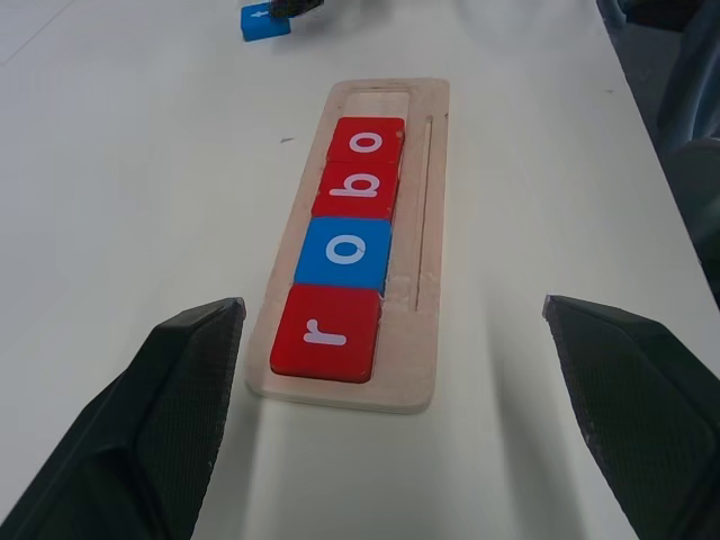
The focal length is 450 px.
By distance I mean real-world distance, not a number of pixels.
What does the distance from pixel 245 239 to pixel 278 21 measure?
178 mm

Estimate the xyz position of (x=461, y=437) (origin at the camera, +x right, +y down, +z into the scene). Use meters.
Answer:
(0.031, 0.052, 0.138)

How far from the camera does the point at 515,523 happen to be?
12.3cm

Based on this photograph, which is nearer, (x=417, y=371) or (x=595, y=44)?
(x=417, y=371)

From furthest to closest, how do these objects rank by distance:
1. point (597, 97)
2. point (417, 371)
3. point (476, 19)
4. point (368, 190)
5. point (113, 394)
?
point (476, 19), point (597, 97), point (368, 190), point (417, 371), point (113, 394)

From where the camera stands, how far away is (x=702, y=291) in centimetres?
16.1

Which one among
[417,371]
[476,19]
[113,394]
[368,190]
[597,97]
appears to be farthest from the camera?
[476,19]

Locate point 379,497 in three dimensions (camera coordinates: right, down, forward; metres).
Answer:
(0.006, 0.067, 0.130)

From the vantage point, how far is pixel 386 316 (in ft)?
0.506

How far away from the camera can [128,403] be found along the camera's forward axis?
0.062 meters

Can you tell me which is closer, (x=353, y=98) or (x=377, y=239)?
(x=377, y=239)

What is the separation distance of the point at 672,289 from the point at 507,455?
9.1 cm

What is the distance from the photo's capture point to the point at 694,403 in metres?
0.061

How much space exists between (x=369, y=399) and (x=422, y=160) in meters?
0.112

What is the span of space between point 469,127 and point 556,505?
0.565 ft

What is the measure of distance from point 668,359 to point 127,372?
83 mm

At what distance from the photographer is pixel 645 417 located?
0.230 ft

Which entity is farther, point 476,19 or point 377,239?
point 476,19

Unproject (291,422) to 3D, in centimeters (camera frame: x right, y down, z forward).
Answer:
(-2.2, 4.9, 14.4)

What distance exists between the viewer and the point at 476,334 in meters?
0.157

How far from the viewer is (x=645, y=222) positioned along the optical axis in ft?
0.598

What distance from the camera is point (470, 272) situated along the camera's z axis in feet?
0.566
